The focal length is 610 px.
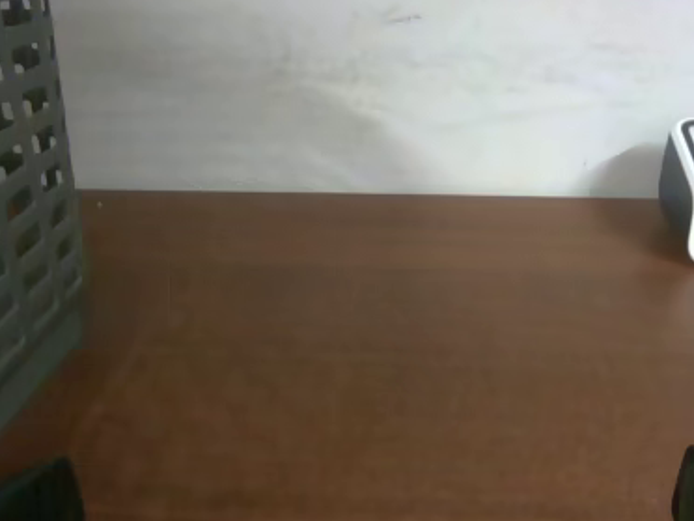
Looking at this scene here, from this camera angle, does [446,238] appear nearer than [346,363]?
No

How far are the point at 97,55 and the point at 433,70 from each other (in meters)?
0.34

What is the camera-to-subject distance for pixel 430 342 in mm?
404

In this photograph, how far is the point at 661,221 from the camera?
543 millimetres

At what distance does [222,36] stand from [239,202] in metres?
0.16

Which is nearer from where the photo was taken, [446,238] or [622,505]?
[622,505]

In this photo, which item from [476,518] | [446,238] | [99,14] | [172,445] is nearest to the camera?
[476,518]

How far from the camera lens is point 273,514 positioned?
0.29m

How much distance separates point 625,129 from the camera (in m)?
0.57

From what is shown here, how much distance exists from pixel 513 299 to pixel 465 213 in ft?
0.50

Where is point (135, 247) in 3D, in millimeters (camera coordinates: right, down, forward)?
(-187, -11, 551)

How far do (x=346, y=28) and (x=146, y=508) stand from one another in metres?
0.45

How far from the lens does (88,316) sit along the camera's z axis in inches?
17.91

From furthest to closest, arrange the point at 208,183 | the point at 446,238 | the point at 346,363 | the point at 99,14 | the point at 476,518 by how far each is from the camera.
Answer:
the point at 208,183
the point at 99,14
the point at 446,238
the point at 346,363
the point at 476,518

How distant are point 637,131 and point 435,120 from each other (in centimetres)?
19.7

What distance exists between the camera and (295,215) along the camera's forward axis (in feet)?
1.95

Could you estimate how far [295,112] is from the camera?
2.042 ft

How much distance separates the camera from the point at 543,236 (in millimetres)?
529

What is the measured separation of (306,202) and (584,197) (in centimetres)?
28.1

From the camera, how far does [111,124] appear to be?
25.98 inches

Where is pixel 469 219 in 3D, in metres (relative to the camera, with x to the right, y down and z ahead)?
(0.116, -0.039, 0.567)

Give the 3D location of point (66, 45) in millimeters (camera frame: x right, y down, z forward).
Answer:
(-282, -216, 628)

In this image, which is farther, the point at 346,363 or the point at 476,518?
the point at 346,363
